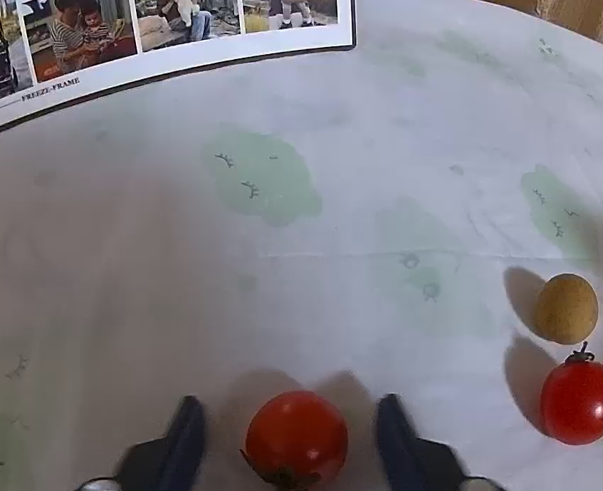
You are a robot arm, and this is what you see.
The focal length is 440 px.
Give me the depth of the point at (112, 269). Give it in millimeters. It's about 153 mm away.
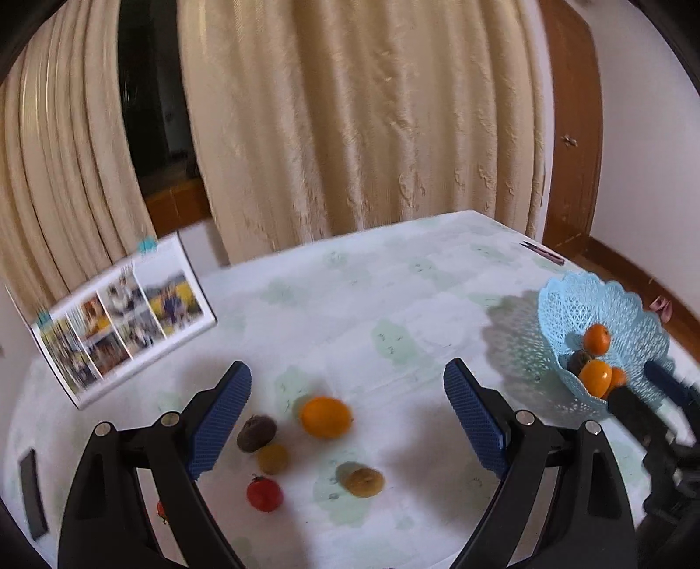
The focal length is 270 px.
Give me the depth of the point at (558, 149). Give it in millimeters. It's about 1002 mm away.
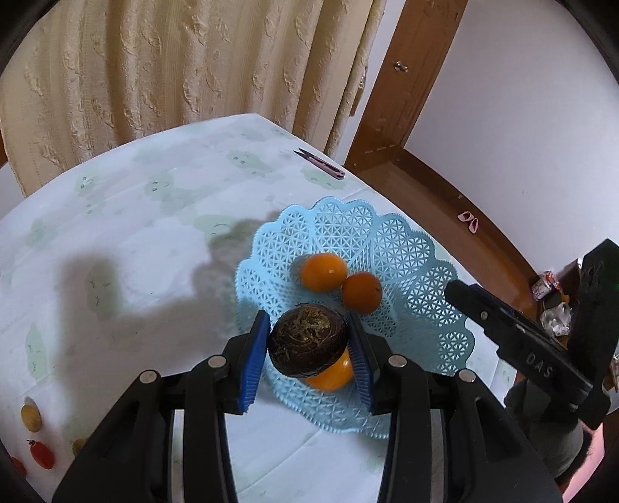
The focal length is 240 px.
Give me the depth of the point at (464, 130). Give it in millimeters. It's about 1600 mm away.
